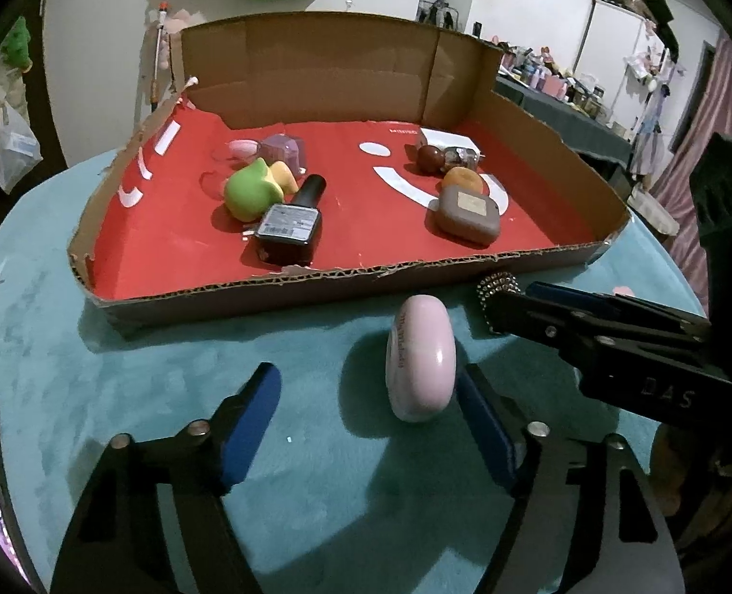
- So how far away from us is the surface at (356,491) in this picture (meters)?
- I'd say 0.104 m.
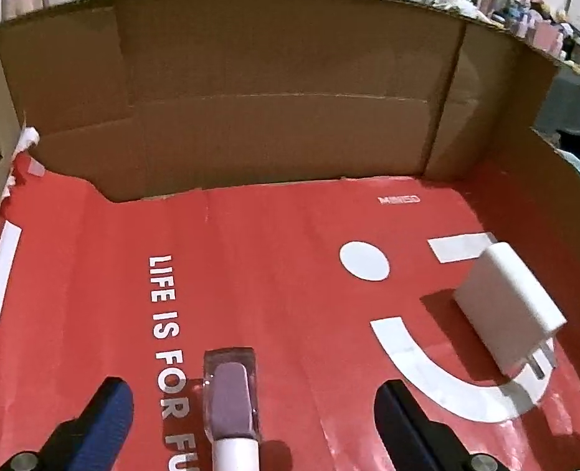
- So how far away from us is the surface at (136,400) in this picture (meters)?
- I'd say 0.149 m.
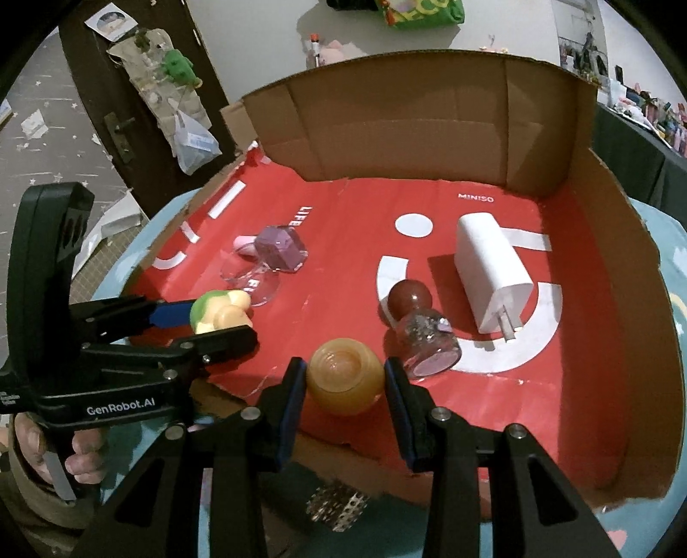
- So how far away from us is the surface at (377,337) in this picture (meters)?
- I'd say 0.158 m.
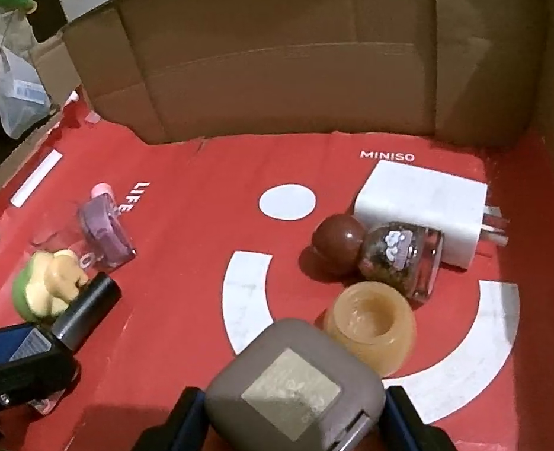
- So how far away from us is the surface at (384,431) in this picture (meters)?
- I'd say 0.099 m.
